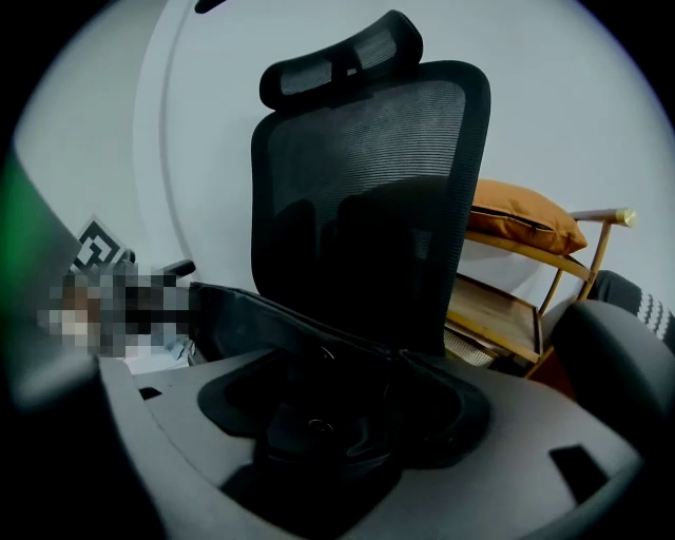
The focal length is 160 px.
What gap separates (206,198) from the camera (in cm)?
37.7

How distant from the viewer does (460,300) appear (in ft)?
1.972

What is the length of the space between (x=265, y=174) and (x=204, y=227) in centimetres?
26.3

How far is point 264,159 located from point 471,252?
87.2 centimetres

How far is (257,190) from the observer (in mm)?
362

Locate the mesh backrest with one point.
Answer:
(369, 178)

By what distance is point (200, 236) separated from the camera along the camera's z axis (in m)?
0.404

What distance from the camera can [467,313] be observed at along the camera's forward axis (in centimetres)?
52.9

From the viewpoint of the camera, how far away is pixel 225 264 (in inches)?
18.51

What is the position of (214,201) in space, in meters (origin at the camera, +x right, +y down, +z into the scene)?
(-0.385, -0.215, 0.393)

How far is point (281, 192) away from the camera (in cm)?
34.0

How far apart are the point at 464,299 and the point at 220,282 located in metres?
0.974

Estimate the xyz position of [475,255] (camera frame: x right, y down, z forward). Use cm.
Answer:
(61.9, -7.3, 60.2)

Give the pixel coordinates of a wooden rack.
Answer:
(507, 307)

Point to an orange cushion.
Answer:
(522, 216)

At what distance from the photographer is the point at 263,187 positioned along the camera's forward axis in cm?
36.0
